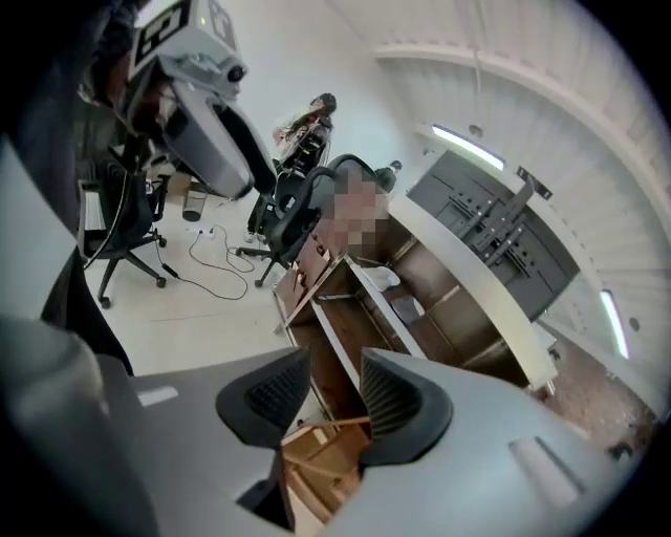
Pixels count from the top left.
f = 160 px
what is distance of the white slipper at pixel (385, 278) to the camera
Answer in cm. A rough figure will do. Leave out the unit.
60

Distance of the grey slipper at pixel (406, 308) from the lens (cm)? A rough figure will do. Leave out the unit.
51

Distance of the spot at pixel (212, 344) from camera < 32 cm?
No

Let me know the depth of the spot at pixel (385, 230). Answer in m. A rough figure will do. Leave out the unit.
0.63

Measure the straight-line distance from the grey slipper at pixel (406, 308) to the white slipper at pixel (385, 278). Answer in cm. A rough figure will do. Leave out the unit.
15

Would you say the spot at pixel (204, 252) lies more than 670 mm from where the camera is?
Yes

